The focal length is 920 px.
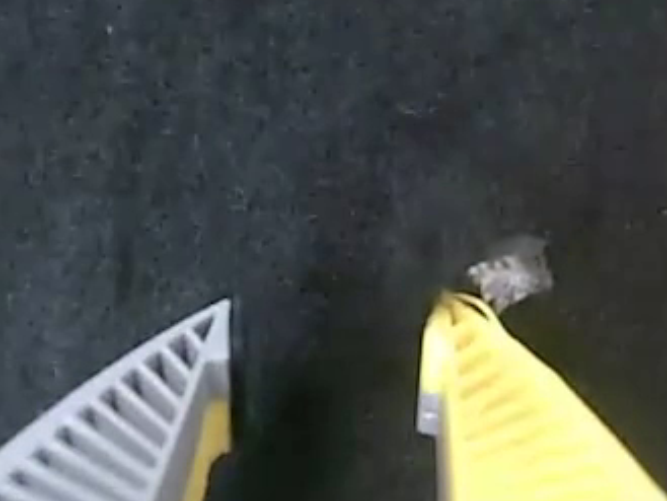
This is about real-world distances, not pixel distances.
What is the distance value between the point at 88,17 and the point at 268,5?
2.8 centimetres

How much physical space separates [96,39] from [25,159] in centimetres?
2.2

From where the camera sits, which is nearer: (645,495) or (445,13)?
(645,495)

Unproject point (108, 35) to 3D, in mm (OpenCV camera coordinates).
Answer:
(-35, -33, 140)

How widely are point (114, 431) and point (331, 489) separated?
4.5cm

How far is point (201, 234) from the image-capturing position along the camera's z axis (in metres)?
0.138

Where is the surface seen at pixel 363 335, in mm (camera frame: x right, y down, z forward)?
(4, 13, 138)

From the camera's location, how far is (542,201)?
0.458ft

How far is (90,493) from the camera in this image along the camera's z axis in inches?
3.61

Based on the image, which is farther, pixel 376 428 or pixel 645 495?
pixel 376 428

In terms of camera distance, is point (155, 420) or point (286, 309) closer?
point (155, 420)

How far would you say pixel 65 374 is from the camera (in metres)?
0.137

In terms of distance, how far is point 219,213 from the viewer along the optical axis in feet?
0.453

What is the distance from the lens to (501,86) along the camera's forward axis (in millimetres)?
141

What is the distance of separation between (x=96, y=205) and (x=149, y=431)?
46mm

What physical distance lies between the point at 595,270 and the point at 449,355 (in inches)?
1.28

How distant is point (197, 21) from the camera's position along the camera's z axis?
0.141 metres

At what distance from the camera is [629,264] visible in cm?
13.9

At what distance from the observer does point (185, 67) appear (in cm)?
14.0

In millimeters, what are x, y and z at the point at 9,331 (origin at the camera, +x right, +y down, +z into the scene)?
(-49, 12, 137)

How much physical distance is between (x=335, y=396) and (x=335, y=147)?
0.037 meters
